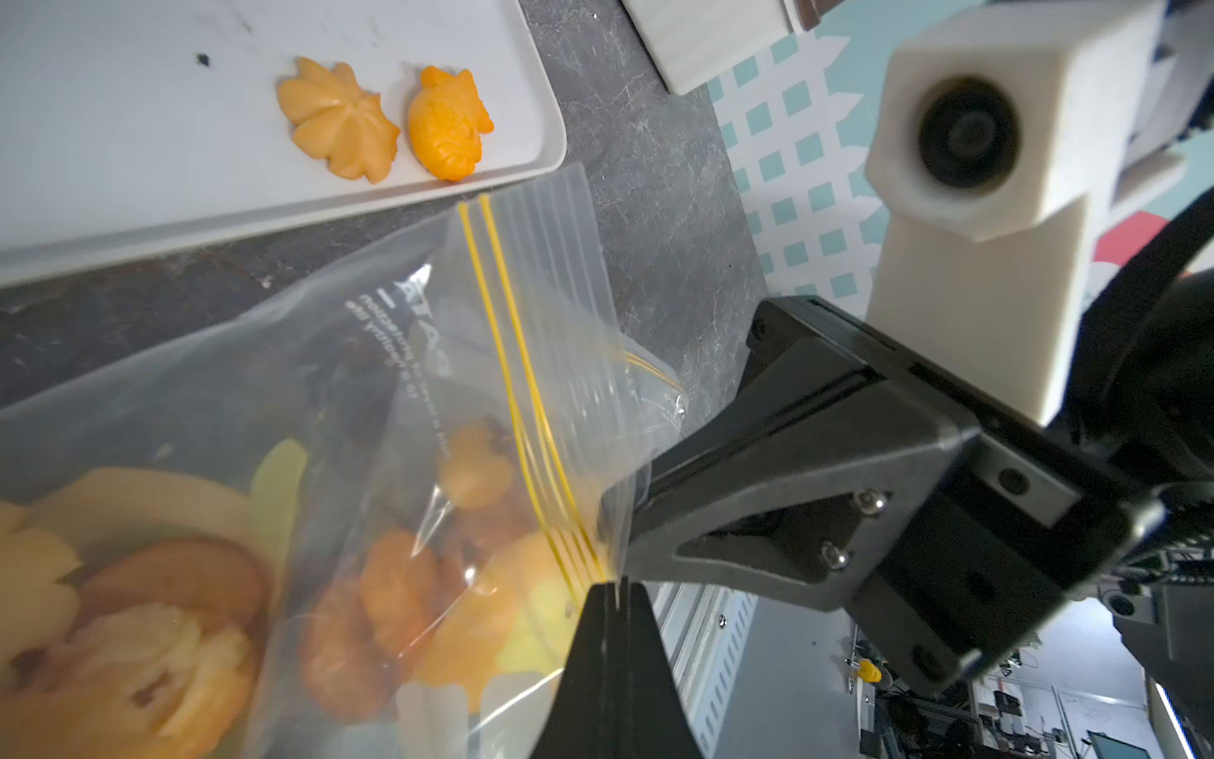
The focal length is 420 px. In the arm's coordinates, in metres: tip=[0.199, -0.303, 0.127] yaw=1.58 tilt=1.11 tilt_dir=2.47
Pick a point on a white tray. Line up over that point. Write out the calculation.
White tray: at (153, 159)
Where the gripper would land: (384, 569)
Gap right in the picture ~ -0.086 m
Gap up in the picture ~ 0.115 m
Picture right, in the arm's axes = (cos(yaw), sin(yaw)) = (cos(1.58), sin(1.58)) = (-0.009, 1.000)
Picture up, in the arm's axes = (-sin(yaw), cos(yaw)) = (-1.000, -0.009)
Move = gap right * picture right + gap up * picture up = -0.086 * (-0.009, 1.000) + 0.115 * (-1.000, -0.009) = (-0.114, -0.087) m
New position = tip + move = (0.199, -0.303) + (-0.114, -0.087) = (0.085, -0.390) m
Distance to move = sqrt((-0.114)**2 + (-0.087)**2) = 0.143 m
Lined up to begin with (within 0.02 m)? 0.143 >= 0.02, so no
